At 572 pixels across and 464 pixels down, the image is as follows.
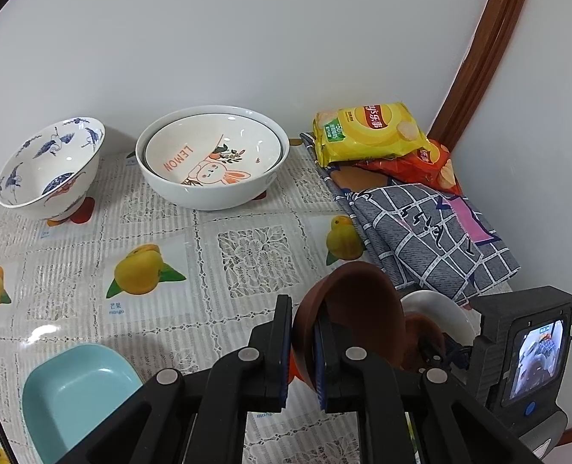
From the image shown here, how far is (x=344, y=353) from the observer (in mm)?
75

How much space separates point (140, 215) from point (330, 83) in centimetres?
36.4

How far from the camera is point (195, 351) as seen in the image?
0.210m

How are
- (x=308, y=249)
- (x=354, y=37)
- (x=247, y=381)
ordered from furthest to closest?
(x=354, y=37), (x=308, y=249), (x=247, y=381)

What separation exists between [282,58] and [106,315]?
41.0 cm

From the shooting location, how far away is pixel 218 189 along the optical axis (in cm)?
25.3

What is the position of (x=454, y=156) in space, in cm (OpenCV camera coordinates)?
(42.1, -19.3, 54.1)

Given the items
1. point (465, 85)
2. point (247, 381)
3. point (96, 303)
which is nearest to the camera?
point (247, 381)

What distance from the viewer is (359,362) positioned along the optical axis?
2.76 inches

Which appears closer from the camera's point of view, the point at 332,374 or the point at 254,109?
the point at 332,374

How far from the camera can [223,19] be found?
264 mm

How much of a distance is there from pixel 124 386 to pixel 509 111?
754mm

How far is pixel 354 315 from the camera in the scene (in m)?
0.131

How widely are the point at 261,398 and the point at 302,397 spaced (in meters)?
0.173

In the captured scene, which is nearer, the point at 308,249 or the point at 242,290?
the point at 242,290

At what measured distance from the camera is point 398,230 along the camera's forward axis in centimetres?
27.8

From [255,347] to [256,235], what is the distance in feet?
0.720

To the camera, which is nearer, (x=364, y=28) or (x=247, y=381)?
(x=247, y=381)

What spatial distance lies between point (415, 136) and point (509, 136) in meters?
0.287

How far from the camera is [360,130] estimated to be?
36.8cm

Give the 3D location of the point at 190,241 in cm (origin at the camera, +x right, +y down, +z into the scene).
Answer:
(-10.6, 1.0, 27.6)

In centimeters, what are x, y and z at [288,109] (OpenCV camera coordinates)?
(0.3, -21.0, 41.7)

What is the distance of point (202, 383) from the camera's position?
0.067 m
